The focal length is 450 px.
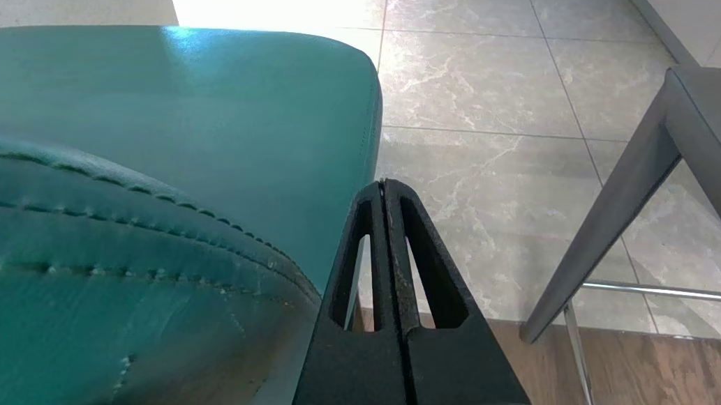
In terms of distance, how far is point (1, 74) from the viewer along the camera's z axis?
14.51 inches

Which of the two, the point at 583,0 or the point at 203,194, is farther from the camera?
the point at 583,0

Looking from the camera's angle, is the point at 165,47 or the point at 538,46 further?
the point at 538,46

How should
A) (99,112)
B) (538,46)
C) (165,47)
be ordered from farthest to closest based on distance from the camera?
1. (538,46)
2. (165,47)
3. (99,112)

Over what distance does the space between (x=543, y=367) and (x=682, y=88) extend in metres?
0.567

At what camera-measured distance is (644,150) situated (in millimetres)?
512

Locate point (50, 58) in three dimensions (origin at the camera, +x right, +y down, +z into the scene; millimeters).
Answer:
(-269, -125, 386)

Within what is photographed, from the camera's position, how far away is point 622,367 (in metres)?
0.831

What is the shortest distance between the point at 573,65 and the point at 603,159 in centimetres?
48.5

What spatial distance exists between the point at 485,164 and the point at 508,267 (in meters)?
0.329

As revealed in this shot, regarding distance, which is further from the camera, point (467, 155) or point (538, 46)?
point (538, 46)

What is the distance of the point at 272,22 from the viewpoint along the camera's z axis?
1741 mm

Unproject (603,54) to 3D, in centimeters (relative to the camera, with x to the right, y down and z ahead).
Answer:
(84.9, -52.0, 160.7)

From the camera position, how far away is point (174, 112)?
32.8 centimetres

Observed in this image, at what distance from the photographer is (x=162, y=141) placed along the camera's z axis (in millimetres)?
305

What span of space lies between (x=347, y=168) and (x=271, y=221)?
68mm

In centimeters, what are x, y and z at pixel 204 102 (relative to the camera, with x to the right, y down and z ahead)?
(-11.7, -7.5, 33.7)

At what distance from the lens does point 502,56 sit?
62.89 inches

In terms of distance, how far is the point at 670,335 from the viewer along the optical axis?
875 mm

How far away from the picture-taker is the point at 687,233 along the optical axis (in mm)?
1053

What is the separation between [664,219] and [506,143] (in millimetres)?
420

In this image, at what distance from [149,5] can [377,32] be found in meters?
0.908

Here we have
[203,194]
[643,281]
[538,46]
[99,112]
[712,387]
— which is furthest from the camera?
[538,46]
